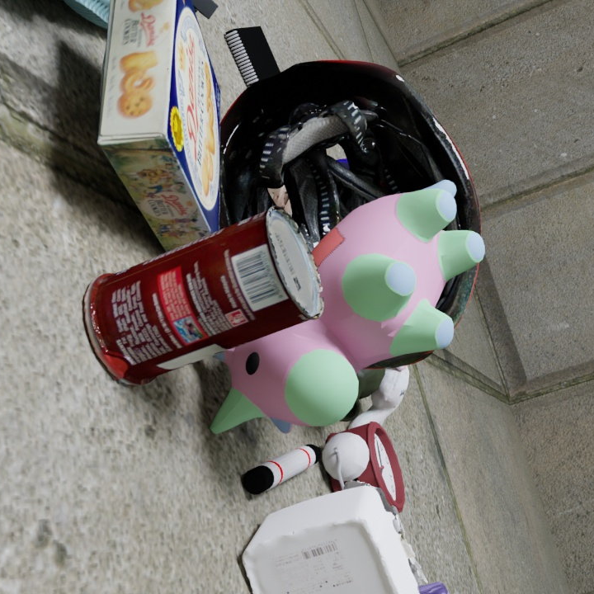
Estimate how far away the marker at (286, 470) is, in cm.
60.6
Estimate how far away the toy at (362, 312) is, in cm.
53.8
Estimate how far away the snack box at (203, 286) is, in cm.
44.4
